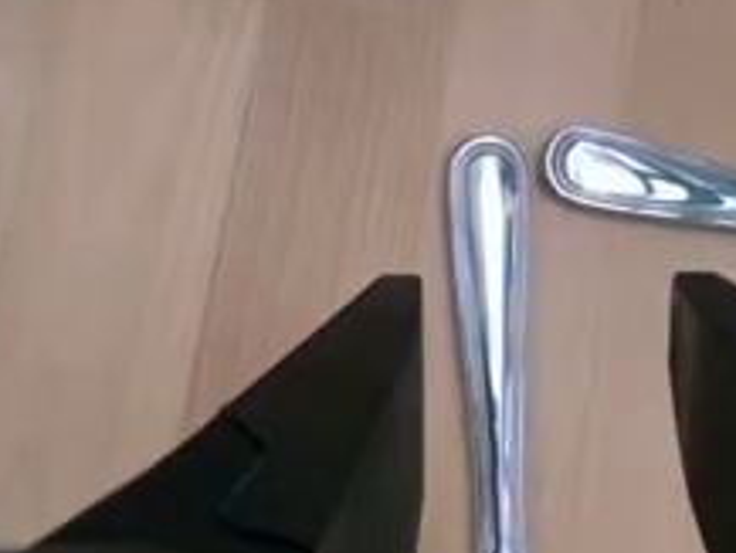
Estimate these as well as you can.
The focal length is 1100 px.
Which is nearer to the camera, would you say: point 368,463 or point 205,205?

point 368,463

Which is nearer to the camera, would you say: point 710,446 or point 429,429?

point 710,446

Is point 110,249 more than 50 cm from where the picture was taken?

No

From where this photo was taken, how far away is point 585,76 in centimeters? No need to be exact. Number only.

27

What's the depth to point 642,96 in centimeters? No need to be exact. Number only.

28

